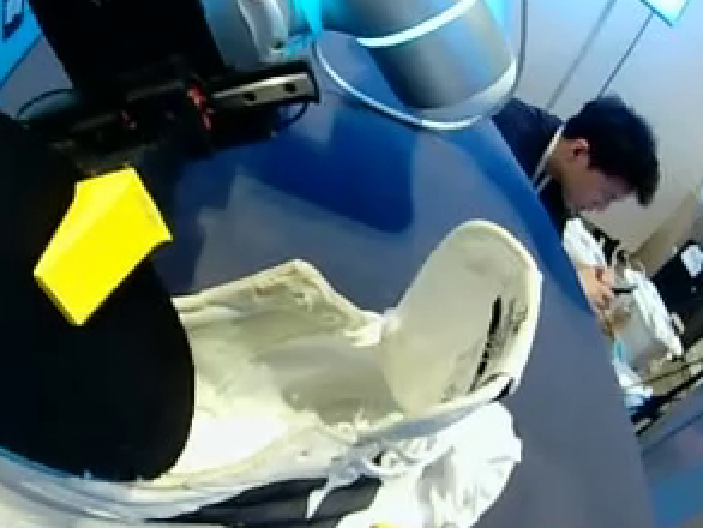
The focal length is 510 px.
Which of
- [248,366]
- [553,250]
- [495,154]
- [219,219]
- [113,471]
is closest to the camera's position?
[113,471]

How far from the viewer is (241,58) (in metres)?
0.213

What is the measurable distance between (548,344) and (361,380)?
30.3cm

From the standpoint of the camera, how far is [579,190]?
1.072 metres

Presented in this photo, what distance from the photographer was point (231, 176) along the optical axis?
39.6 centimetres

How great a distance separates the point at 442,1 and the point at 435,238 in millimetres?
235

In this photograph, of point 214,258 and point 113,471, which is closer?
point 113,471

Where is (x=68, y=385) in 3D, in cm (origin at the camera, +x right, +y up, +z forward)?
(-6.9, -3.0, 10.9)

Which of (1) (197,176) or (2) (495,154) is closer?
(1) (197,176)

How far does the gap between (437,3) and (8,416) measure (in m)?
0.298

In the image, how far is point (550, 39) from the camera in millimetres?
1915

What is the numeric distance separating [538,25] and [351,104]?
1.739m

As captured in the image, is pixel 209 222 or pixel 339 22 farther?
pixel 209 222

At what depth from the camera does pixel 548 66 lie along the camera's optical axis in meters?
2.000

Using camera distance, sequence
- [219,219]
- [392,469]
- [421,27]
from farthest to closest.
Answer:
[219,219] > [421,27] > [392,469]

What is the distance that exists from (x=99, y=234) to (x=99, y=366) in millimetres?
37

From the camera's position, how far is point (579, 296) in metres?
0.548

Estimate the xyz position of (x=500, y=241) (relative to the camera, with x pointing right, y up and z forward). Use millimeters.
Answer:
(48, 8, 157)

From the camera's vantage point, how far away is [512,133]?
3.798ft

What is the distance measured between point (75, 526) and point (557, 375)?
1.316ft

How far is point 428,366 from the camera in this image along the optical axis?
0.598ft

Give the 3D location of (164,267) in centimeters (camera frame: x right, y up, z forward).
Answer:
(-11.7, -0.1, 30.5)

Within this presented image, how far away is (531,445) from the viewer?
0.357m
